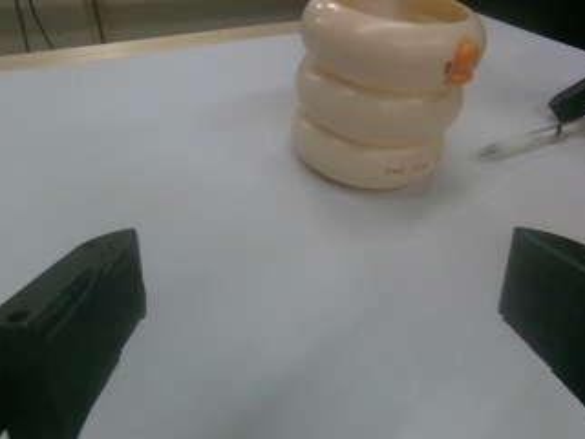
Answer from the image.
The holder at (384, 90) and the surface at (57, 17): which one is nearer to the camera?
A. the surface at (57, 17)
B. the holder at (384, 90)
B
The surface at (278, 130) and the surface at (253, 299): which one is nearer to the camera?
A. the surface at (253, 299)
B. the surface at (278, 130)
A
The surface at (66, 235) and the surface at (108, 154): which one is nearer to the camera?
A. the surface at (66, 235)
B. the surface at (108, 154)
A
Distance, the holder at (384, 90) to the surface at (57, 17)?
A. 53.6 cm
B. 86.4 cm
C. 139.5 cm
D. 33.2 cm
C
